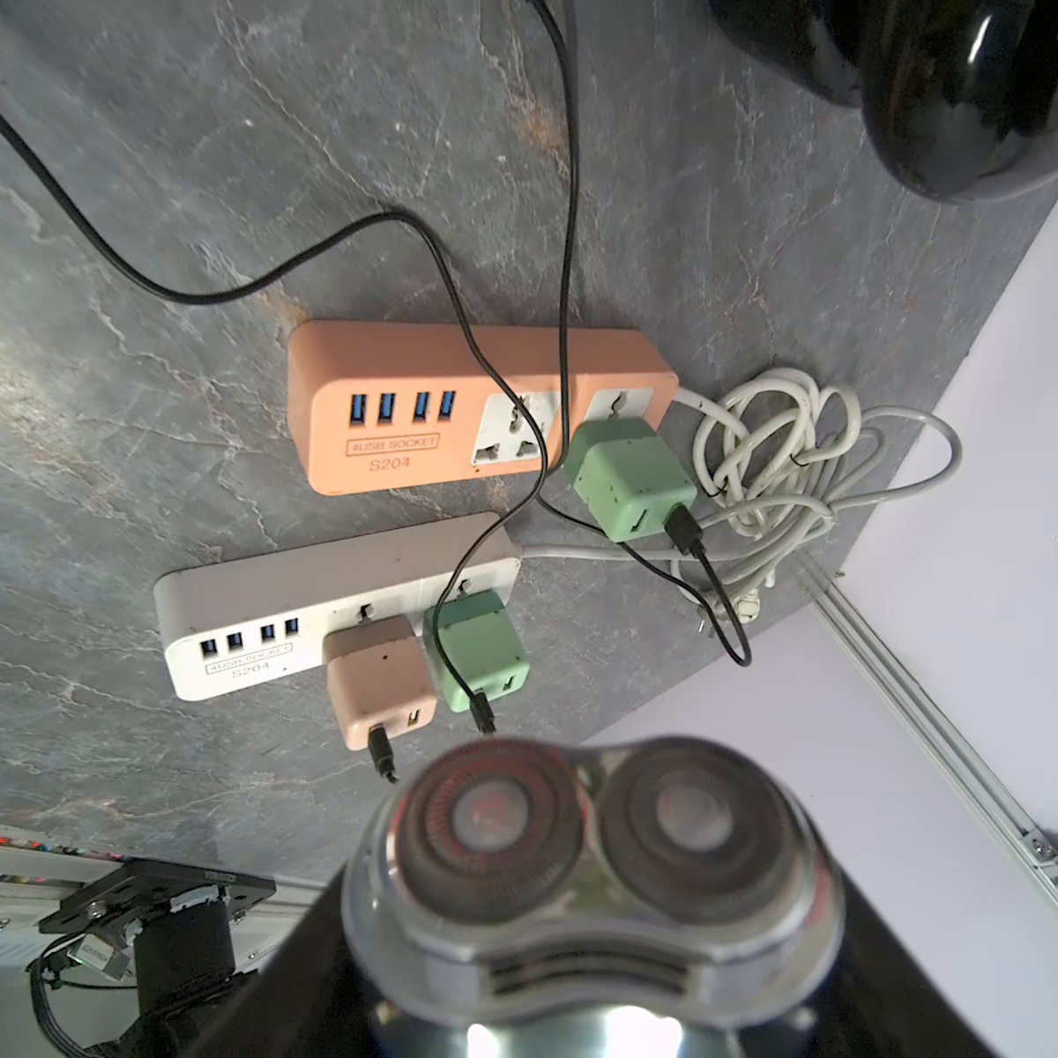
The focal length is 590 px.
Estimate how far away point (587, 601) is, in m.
0.46
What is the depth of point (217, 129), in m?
0.15
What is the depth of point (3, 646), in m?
0.23
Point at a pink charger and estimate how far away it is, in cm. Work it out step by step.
Pixel: (377, 682)
Edge pixels: (361, 626), (395, 735)
Size in pixels = sqrt((395 - 361)**2 + (735 - 626)**2) = 114 px
True size ~ 4.9 cm
Depth = focal length * true size / size in pixels = 590 * 4.9 / 114 = 25.4 cm
